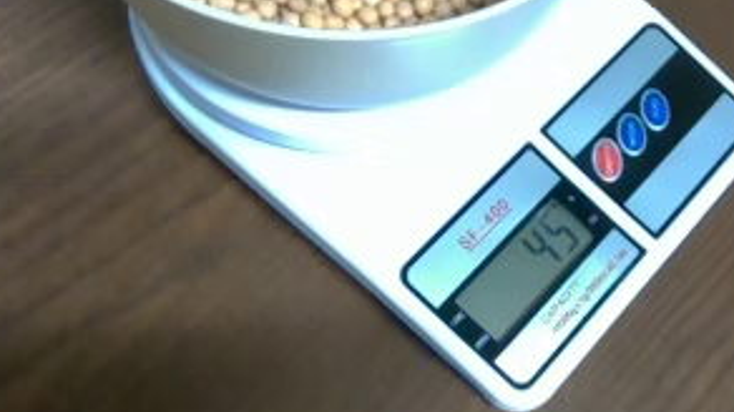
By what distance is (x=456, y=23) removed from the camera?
0.202m

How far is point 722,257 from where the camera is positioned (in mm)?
283

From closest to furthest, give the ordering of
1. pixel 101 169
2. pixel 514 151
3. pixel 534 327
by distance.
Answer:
pixel 534 327 < pixel 514 151 < pixel 101 169

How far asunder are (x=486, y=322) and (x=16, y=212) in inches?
6.34

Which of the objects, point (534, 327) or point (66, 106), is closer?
point (534, 327)

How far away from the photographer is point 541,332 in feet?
0.843

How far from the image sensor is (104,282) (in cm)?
28.2

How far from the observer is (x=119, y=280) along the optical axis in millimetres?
283

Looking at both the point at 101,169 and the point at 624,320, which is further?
the point at 101,169

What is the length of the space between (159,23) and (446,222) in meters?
0.102

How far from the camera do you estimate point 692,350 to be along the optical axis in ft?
0.879

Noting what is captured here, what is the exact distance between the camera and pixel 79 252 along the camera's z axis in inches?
11.32

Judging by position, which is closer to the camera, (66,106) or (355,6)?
(355,6)

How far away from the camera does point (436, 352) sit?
26.9 cm

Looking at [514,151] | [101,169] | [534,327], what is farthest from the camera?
[101,169]

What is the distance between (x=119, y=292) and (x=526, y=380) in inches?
5.35

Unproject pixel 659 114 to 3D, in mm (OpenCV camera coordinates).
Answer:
(106, -34, 288)

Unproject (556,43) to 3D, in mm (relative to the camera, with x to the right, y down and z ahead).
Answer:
(69, -58, 295)

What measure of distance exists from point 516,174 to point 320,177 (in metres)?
0.065

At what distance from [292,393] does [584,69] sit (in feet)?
0.497

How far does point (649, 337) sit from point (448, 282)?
75 mm

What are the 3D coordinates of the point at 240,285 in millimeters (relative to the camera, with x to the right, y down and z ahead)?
(-41, 27, 281)

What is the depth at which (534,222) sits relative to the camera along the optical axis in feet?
0.884
